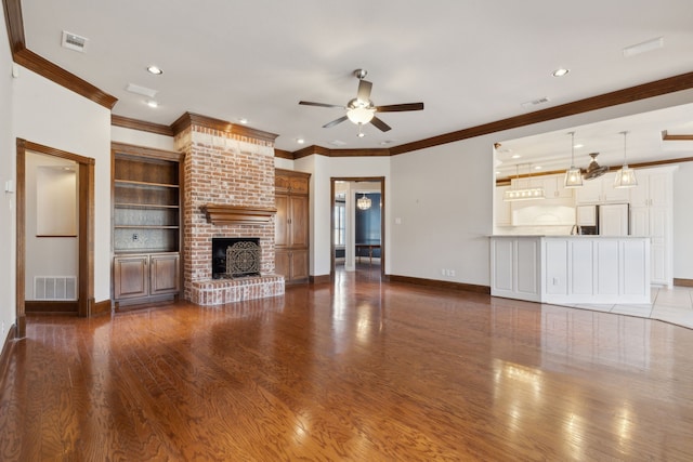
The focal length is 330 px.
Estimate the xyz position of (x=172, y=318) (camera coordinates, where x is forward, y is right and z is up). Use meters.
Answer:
(4.34, -2.27, -1.14)

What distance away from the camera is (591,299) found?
514 centimetres

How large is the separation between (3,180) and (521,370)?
4.62 meters

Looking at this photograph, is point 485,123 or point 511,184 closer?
point 485,123

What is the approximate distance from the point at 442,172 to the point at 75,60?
5826 millimetres

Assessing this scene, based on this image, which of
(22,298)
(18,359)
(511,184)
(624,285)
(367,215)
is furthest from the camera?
(367,215)

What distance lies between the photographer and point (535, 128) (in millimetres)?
5418

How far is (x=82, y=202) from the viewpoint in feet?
14.3

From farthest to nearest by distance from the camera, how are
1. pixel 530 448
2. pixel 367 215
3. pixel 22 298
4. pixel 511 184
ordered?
1. pixel 367 215
2. pixel 511 184
3. pixel 22 298
4. pixel 530 448

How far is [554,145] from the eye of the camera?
6344 mm

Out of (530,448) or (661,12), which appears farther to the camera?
(661,12)

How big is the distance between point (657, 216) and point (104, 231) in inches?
412

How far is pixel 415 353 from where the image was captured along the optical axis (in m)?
3.07

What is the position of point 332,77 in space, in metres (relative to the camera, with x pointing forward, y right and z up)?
(4.08, -0.17, 1.88)

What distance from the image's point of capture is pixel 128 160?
5449 millimetres

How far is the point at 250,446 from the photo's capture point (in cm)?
171

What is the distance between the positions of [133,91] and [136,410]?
4099 mm

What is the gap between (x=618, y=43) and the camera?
3395mm

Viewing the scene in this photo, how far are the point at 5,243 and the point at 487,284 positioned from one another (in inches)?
252

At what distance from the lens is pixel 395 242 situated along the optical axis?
7.55m

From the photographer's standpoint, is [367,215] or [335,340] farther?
[367,215]

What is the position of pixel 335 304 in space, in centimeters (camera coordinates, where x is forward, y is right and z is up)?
(518, -18, -114)

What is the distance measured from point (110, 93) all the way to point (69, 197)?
5.43 ft
